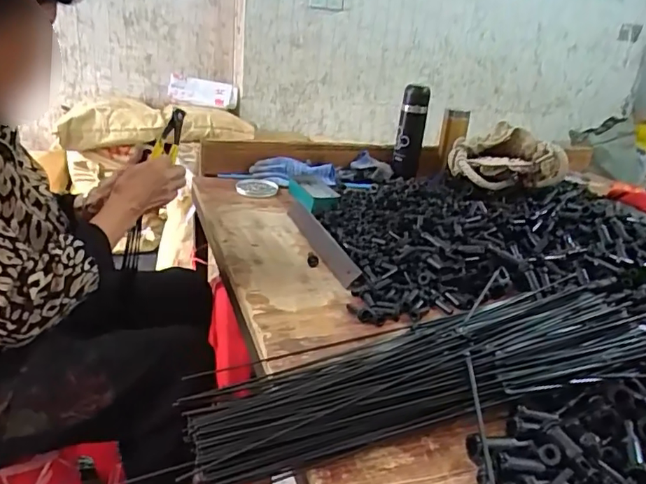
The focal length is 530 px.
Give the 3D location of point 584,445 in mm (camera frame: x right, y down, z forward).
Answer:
(237, 185, 479)

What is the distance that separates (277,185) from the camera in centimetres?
115.5

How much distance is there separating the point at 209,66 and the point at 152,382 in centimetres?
213.7

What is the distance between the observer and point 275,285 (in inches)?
30.38

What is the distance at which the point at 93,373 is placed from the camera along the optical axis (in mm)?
788

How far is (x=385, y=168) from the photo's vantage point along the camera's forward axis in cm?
125.7

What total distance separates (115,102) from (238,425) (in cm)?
220.8

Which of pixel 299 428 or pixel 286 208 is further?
pixel 286 208

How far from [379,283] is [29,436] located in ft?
1.762

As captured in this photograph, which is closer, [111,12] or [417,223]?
[417,223]

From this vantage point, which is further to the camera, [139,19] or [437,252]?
[139,19]

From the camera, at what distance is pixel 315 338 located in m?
0.655

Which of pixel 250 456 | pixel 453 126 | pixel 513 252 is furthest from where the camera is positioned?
pixel 453 126

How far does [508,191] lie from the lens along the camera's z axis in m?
1.131

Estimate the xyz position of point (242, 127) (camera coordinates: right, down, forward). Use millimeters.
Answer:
(-351, -500, 2304)

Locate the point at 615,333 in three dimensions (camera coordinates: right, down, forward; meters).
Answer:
(0.340, 0.107, 0.614)

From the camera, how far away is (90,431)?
771mm

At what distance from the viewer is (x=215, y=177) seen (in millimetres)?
1176

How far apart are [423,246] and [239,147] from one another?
1.706ft

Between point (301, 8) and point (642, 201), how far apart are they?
6.201ft

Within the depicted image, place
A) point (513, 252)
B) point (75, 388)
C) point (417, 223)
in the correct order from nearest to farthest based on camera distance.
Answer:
1. point (75, 388)
2. point (513, 252)
3. point (417, 223)

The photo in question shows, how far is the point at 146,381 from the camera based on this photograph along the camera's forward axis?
0.783 metres

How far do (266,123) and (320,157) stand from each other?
142.1 cm
